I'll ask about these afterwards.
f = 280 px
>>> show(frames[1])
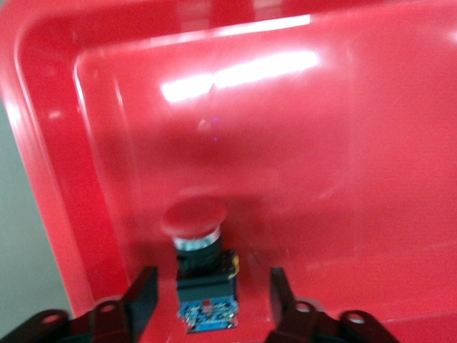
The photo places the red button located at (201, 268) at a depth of 154 mm.
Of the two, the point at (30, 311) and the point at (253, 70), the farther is the point at (30, 311).
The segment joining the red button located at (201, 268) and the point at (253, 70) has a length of 117 mm.
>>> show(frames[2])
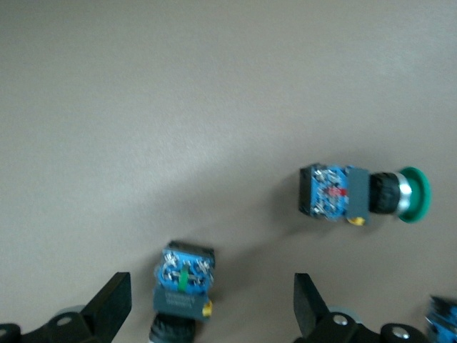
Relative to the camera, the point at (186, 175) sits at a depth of 202 mm.
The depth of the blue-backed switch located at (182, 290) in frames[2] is 174 mm.
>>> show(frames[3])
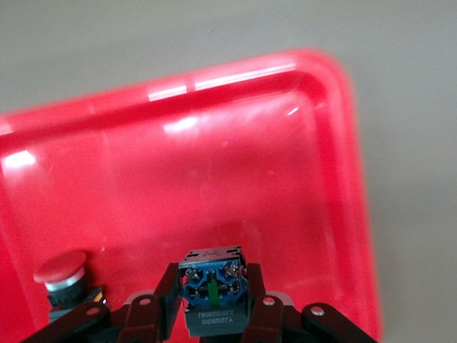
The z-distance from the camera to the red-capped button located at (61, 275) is 220 mm.
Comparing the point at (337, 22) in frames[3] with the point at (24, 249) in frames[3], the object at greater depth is the point at (24, 249) in frames[3].
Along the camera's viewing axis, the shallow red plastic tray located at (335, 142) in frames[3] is 208 mm out.
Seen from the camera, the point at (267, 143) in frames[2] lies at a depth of 206 mm.
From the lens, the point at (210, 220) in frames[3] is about 242 mm away.
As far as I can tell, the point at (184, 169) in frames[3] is 235 mm from the camera.
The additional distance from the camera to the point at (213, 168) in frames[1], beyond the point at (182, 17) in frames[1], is 25 mm.
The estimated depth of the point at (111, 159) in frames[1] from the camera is 170 mm.
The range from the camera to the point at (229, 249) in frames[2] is 204 mm.
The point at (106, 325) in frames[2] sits 122 mm from the camera.
